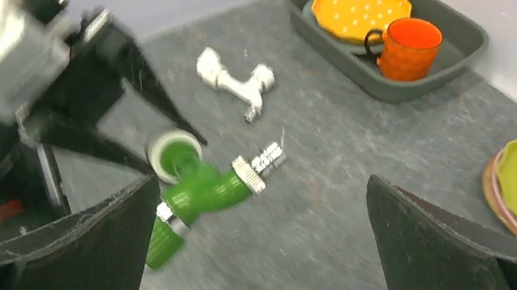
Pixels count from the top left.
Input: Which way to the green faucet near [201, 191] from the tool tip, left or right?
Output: left
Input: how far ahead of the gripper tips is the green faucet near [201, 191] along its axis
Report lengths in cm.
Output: 2.7 cm
